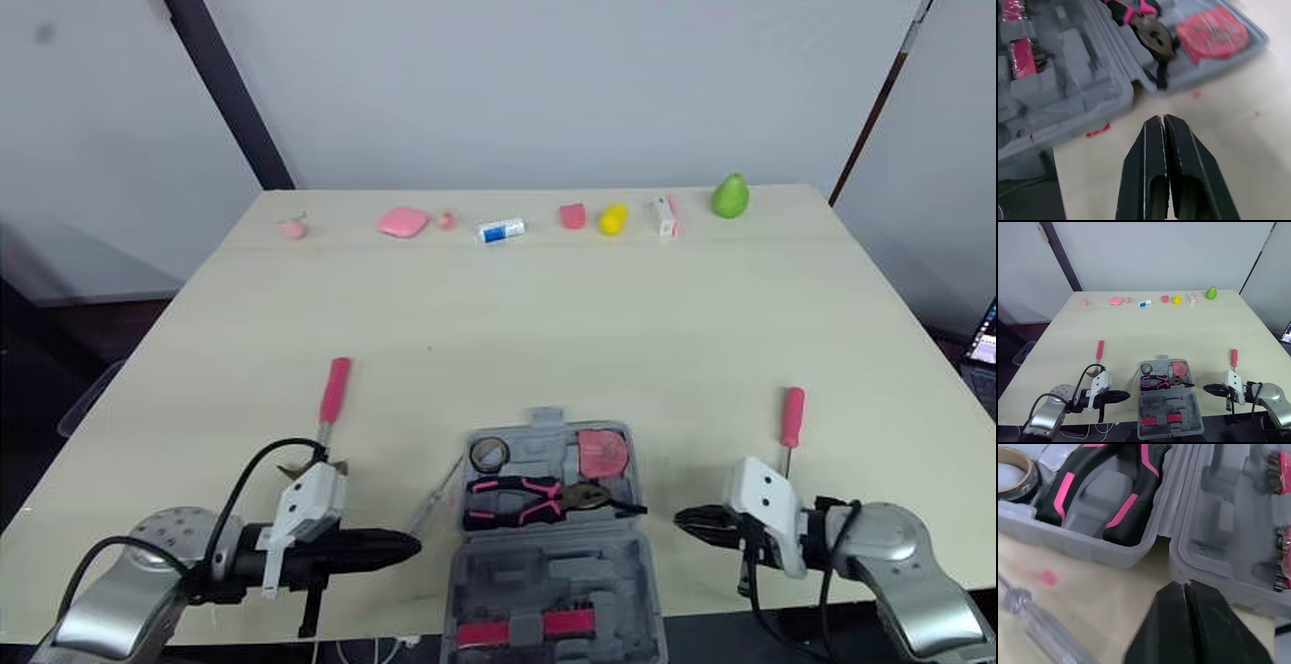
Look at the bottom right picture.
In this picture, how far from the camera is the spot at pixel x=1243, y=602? It's about 14.9 cm away.
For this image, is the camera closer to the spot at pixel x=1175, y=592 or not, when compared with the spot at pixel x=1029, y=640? Yes.
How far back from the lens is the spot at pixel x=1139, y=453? 18.5 cm.
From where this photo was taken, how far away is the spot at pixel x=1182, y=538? Maybe 14.6 cm.
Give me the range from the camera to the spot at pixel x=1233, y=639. Estimated at 6.2 cm.
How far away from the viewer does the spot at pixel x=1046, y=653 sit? Its depth is about 12.1 cm.
